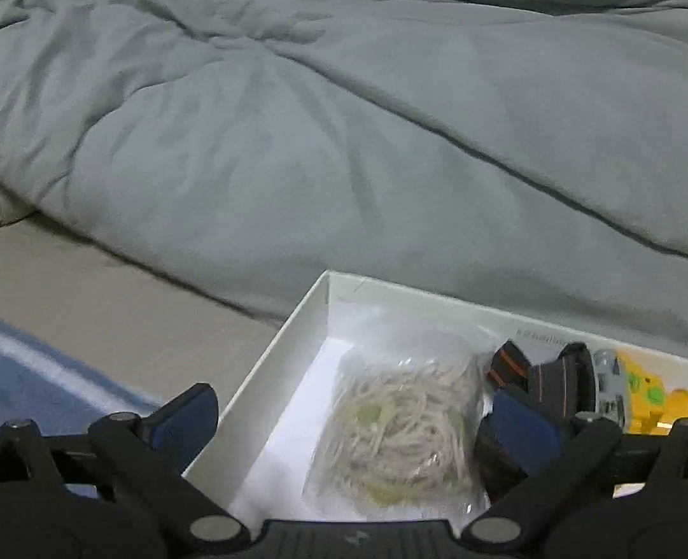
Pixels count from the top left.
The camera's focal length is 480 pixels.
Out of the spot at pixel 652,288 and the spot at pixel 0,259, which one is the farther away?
spot at pixel 0,259

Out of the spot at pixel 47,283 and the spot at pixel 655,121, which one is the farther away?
spot at pixel 47,283

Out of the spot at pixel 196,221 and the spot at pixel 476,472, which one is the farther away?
spot at pixel 196,221

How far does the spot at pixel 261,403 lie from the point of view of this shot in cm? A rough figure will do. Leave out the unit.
22

